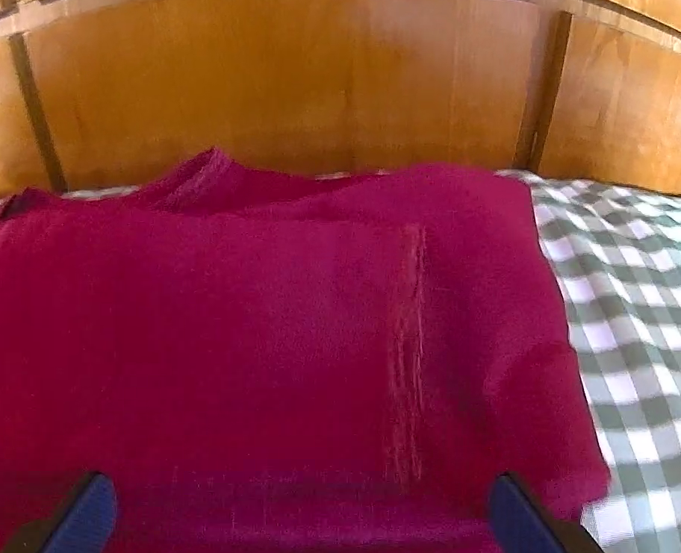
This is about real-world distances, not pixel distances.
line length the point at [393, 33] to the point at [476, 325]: 9 in
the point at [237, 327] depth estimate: 6 in
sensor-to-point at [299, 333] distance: 6 in
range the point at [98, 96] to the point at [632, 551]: 16 in
